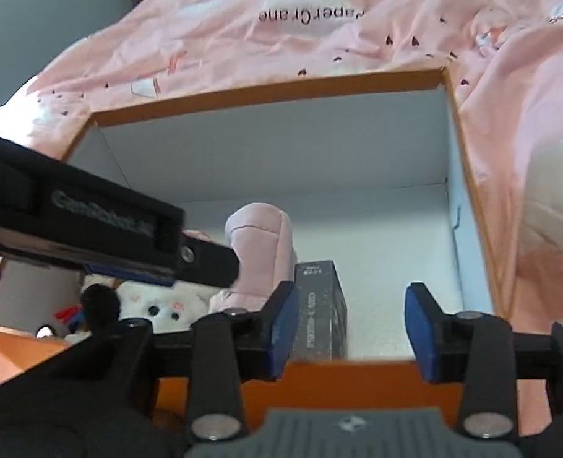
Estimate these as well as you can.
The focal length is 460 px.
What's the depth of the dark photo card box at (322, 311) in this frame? 26.0 cm
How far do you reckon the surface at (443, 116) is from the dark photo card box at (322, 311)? 17.4 cm
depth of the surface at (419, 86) 30.8 cm
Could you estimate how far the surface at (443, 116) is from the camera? 32.3 cm
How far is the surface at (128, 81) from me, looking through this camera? 68.1 cm
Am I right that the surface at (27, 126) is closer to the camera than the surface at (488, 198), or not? no
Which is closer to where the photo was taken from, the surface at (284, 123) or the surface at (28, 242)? the surface at (28, 242)
